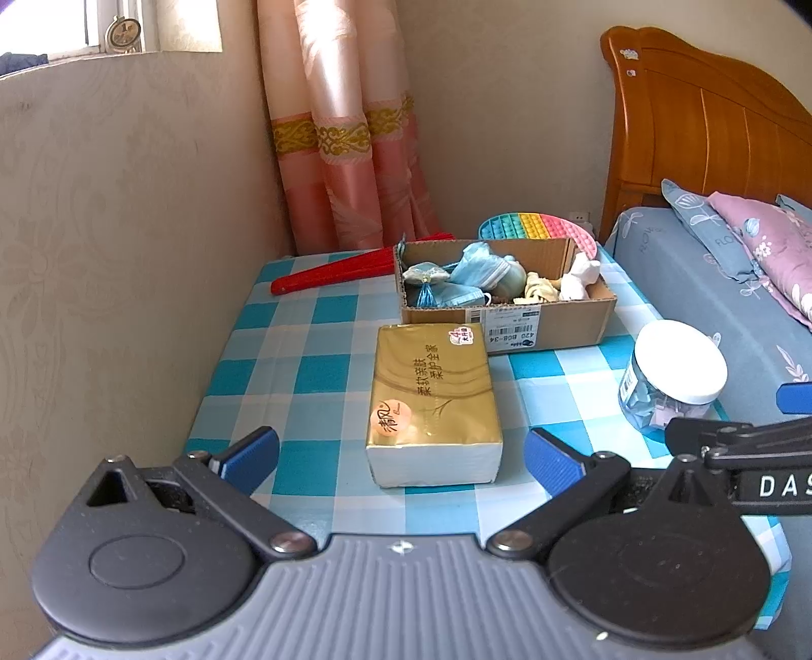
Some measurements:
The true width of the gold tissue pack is 9.0 cm.
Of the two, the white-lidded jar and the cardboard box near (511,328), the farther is the cardboard box.
